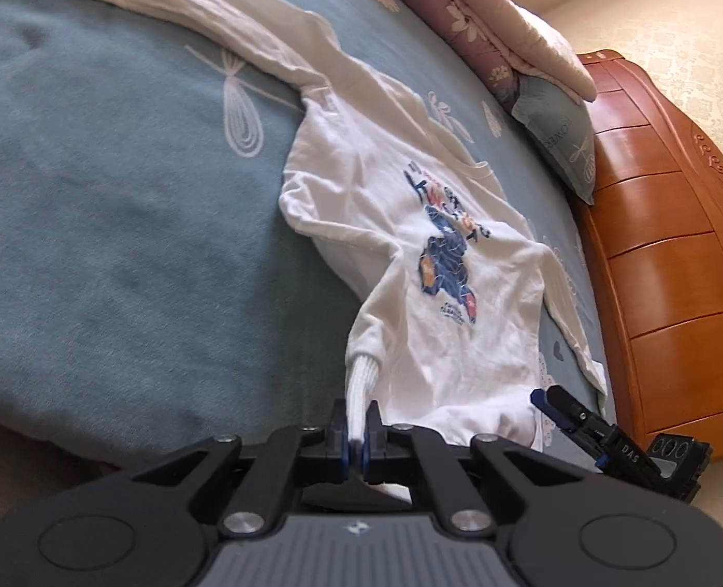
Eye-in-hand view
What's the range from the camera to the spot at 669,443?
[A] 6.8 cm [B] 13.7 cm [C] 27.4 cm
[C] 27.4 cm
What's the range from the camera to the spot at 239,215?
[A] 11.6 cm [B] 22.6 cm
[B] 22.6 cm
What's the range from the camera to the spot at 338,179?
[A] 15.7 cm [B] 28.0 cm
[B] 28.0 cm
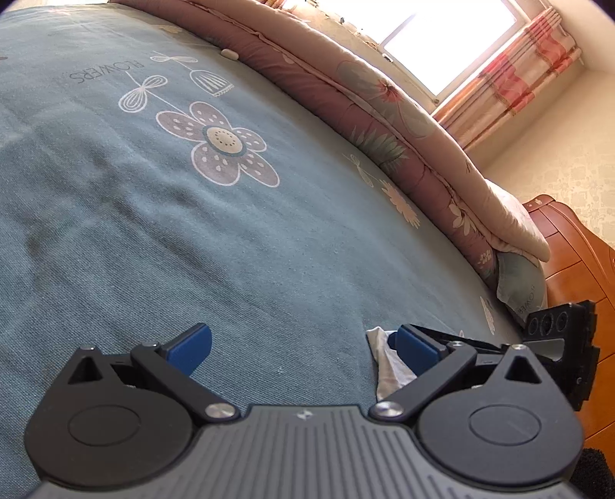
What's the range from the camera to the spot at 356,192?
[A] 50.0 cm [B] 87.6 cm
[A] 50.0 cm
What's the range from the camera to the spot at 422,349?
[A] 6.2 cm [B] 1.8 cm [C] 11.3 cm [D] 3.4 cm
[C] 11.3 cm
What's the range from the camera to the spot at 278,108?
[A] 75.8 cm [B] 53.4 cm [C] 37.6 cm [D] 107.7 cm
[B] 53.4 cm
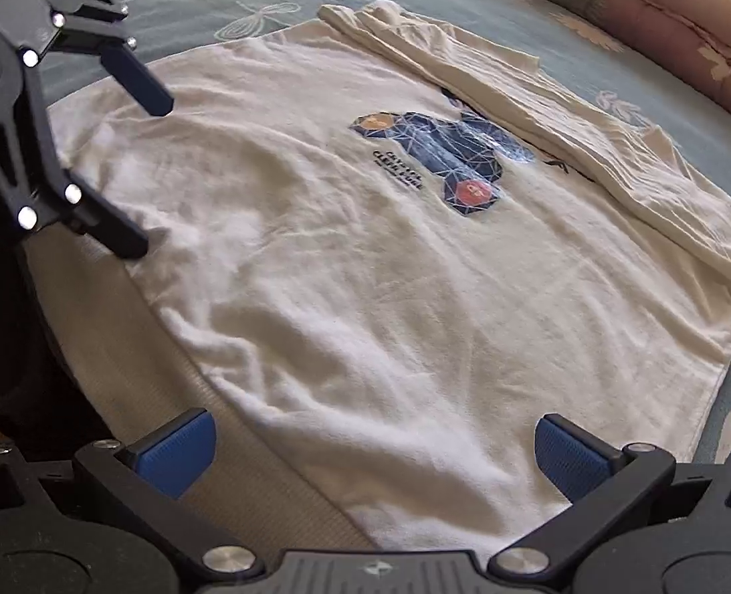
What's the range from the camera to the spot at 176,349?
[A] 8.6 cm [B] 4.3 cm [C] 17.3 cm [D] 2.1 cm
[C] 17.3 cm
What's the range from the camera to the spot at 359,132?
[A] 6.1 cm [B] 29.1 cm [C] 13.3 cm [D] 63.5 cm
[B] 29.1 cm
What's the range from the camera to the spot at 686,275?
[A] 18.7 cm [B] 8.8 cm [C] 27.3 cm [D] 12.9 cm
[C] 27.3 cm
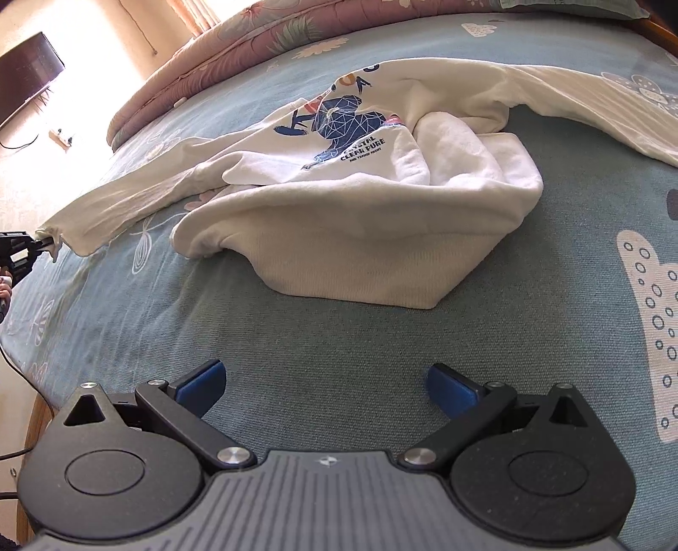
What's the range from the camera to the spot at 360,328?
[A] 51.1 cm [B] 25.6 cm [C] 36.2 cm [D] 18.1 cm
[D] 18.1 cm
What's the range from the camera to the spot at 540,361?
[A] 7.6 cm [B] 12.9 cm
[B] 12.9 cm
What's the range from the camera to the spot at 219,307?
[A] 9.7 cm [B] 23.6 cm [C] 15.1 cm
[B] 23.6 cm
